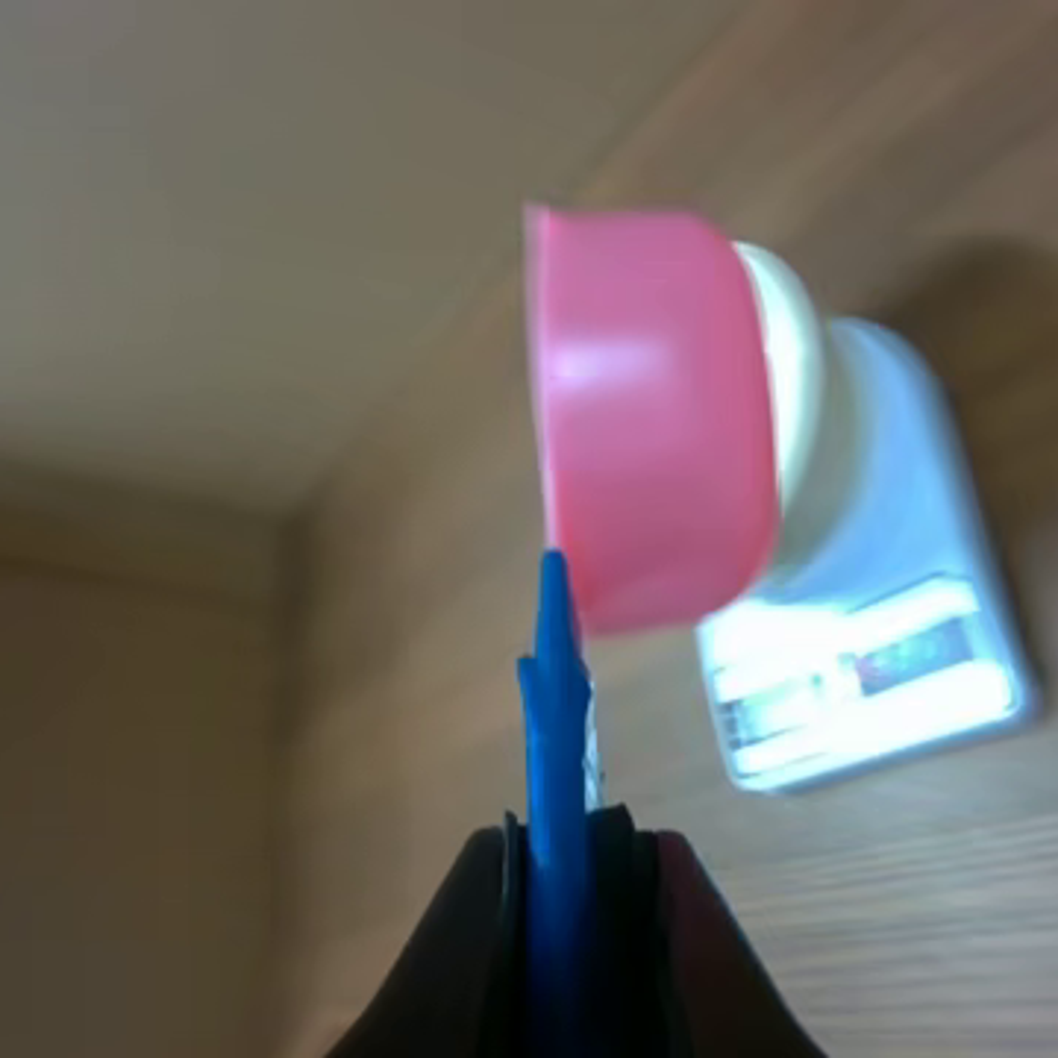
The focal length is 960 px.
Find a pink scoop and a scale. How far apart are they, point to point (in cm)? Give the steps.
Pink scoop: pixel (645, 318), depth: about 13.5 cm
Scale: pixel (862, 659), depth: about 42.0 cm
Difference across the image: about 14.3 cm
Depth difference = 42.0 - 13.5 = 28.5 cm
Distance = sqrt(difference across the image^2 + depth difference^2) = sqrt(14.3^2 + 28.5^2) = 31.9 cm
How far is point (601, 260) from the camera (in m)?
0.141
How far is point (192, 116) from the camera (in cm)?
64.4
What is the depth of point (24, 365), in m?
0.860
